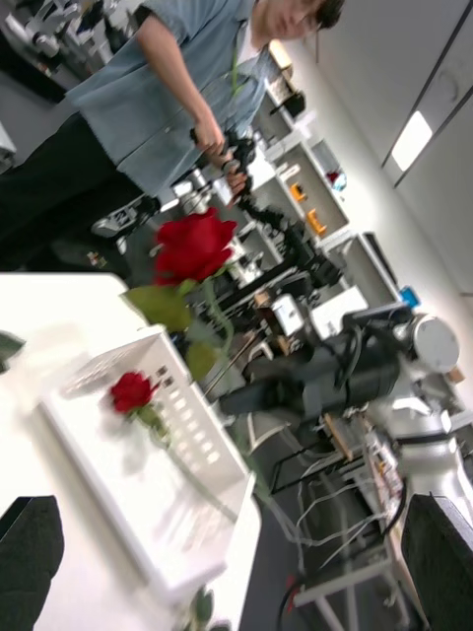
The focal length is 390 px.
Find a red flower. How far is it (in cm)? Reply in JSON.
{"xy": [132, 390], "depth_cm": 66.3}
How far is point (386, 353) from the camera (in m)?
0.439
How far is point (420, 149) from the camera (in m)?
4.221
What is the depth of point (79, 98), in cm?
105.8
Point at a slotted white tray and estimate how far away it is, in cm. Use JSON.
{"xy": [177, 539], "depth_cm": 63.8}
